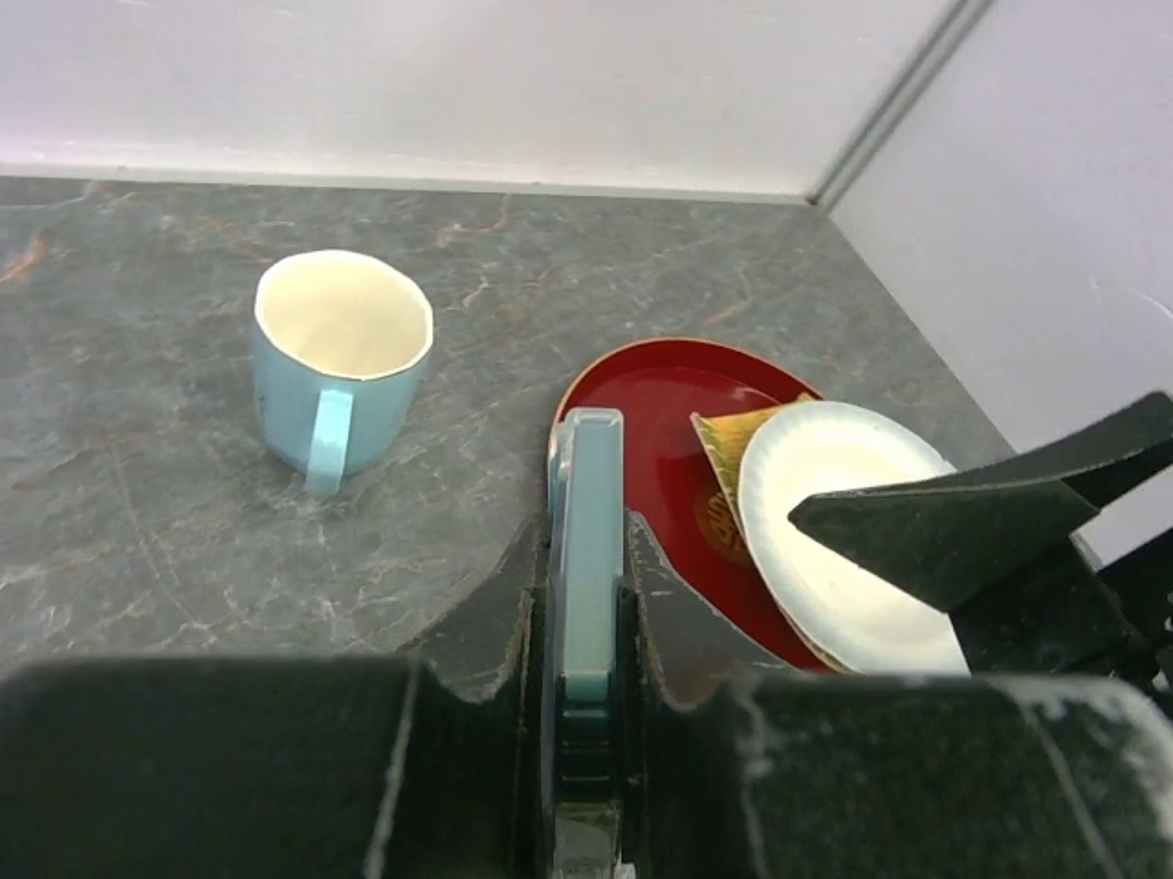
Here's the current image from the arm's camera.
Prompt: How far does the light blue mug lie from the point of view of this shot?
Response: 37.2 cm.

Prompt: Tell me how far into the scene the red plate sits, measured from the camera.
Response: 56.2 cm.

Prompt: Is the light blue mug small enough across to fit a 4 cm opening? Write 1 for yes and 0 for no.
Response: 0

